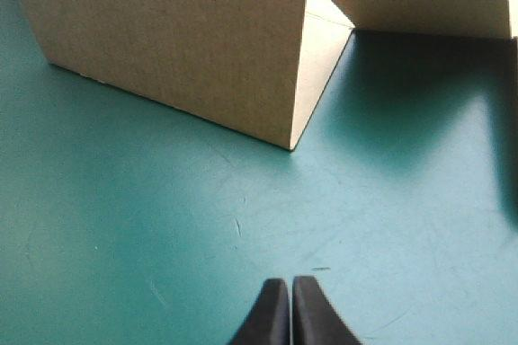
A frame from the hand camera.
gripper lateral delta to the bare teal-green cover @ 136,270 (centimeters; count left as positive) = +8.1
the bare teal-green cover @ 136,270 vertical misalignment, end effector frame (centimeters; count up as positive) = -5.3
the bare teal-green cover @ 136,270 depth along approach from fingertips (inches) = 4.4
